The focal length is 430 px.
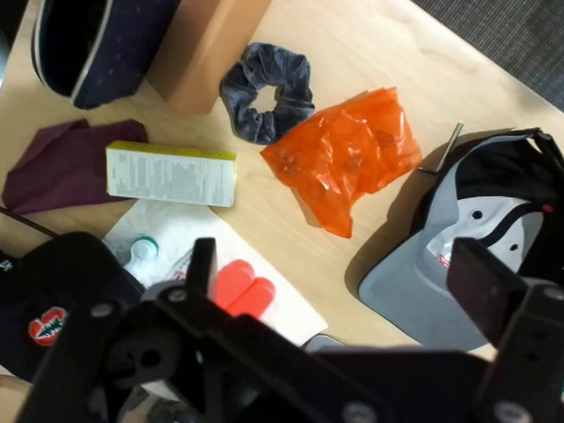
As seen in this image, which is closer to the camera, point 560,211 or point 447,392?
point 447,392

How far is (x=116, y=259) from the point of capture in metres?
0.476

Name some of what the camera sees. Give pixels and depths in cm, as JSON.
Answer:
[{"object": "grey cap", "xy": [417, 296], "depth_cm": 50.9}, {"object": "orange bag", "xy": [346, 155], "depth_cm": 43.2}, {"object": "white-yellow box", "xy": [170, 173], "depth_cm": 43.7}, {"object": "grey scrunchie", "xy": [267, 94], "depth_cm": 43.7}, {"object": "red logo", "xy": [42, 328], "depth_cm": 47.7}]

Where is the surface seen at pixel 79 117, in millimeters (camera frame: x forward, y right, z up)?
(452, -218, 102)

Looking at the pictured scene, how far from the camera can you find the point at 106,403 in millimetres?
84

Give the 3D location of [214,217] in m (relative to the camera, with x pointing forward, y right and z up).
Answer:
(0.492, -0.078, -0.007)

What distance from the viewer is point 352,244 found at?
50.6cm

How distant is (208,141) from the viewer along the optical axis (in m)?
0.461

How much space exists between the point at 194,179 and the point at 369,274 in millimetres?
215

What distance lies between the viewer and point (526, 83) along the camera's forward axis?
3.908 feet

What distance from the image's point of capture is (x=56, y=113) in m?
0.450

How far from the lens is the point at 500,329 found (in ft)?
0.439

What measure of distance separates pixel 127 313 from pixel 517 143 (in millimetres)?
442

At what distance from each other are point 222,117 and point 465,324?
0.369m

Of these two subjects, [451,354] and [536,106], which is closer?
[451,354]

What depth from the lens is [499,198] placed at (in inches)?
18.75

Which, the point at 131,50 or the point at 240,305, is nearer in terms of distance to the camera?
the point at 131,50

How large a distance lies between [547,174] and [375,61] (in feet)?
0.667
